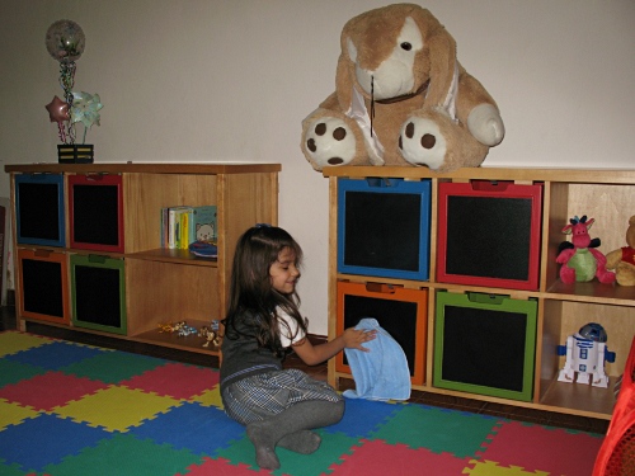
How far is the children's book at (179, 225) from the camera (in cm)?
317.2
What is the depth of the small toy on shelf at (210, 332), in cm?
296.7
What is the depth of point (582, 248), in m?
2.37
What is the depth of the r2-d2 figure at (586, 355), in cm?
241.2
